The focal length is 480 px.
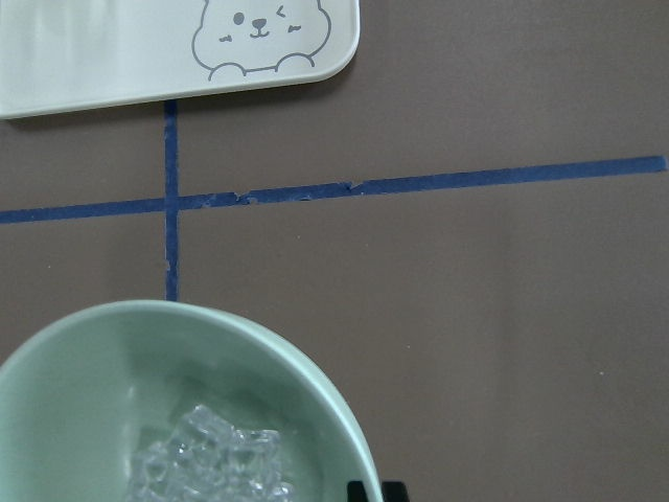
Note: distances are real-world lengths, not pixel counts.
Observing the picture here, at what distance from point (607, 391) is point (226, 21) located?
35.8cm

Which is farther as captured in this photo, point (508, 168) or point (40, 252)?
point (40, 252)

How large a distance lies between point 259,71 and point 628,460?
0.345 metres

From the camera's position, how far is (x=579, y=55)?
0.311 m

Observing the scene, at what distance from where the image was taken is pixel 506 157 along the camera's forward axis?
313 mm

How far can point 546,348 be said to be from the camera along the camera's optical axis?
0.298 m

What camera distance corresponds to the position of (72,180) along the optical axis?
1.207 feet

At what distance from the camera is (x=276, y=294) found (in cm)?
33.1

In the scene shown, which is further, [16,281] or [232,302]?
[16,281]

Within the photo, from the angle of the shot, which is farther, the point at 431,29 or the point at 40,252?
the point at 40,252

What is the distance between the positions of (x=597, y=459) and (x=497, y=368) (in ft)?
0.250

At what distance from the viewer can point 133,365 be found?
19.2cm

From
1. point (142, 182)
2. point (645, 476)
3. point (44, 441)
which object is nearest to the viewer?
point (44, 441)

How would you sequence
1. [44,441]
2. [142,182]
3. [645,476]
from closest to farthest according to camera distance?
1. [44,441]
2. [645,476]
3. [142,182]

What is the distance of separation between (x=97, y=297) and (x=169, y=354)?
0.194m

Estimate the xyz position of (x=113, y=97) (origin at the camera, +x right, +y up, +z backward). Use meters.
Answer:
(-0.167, 0.114, -0.363)

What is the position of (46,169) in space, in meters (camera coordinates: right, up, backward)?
(-0.224, 0.061, -0.373)

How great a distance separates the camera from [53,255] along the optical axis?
0.364 metres

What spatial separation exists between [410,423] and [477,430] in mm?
41

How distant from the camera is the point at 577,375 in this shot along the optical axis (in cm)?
29.3

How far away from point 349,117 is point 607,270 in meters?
0.192

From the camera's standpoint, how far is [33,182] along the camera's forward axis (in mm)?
374

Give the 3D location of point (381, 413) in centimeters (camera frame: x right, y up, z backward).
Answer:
(2.9, -10.6, -31.1)
